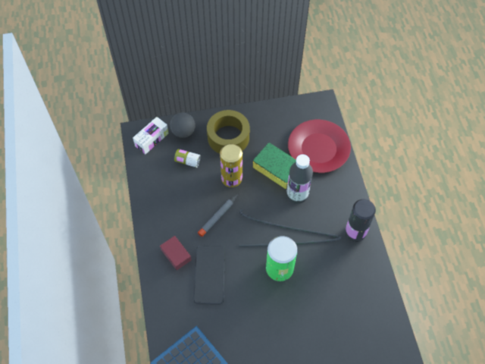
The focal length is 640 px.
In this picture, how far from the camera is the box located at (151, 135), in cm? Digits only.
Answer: 168
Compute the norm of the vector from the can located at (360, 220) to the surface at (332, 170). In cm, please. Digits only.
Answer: 22
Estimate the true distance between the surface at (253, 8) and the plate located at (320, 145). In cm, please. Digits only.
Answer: 51
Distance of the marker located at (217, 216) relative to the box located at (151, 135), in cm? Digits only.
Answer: 29
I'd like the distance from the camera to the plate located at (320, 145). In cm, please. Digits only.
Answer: 172
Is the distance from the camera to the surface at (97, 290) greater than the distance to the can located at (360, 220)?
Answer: yes
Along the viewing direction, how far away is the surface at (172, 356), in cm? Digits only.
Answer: 143
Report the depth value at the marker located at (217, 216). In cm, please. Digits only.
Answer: 160
